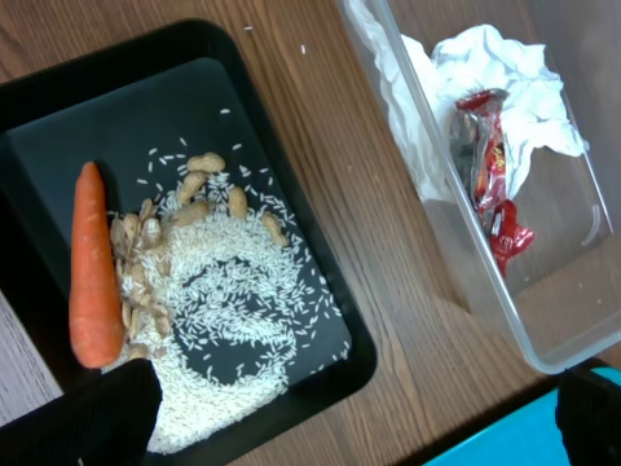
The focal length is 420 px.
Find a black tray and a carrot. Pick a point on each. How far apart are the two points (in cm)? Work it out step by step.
Black tray: pixel (17, 228), depth ≈ 27.4 cm
Carrot: pixel (95, 319), depth ≈ 26.7 cm
Difference across the image ≈ 8.1 cm
Depth difference = 27.4 − 26.7 = 0.7 cm
Total distance = √(difference across the image² + depth difference²) = √(8.1² + 0.7²) = 8.1 cm
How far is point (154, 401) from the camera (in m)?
0.095
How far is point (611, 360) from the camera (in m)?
0.400
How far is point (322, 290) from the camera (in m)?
0.325
